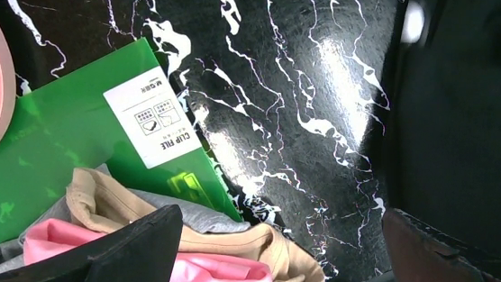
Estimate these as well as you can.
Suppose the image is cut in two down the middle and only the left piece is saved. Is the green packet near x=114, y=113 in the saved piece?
yes
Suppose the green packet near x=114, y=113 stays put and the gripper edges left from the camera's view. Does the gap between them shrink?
yes
